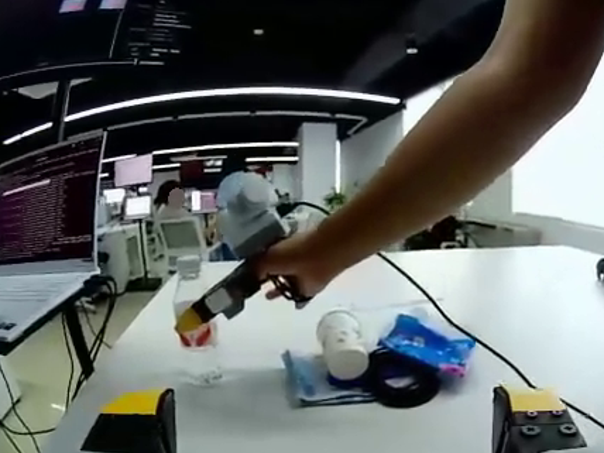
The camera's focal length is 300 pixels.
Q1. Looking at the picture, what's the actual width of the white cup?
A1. 5.3 cm

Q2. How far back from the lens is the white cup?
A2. 37.6 cm

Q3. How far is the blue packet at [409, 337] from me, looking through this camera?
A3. 42.4 cm

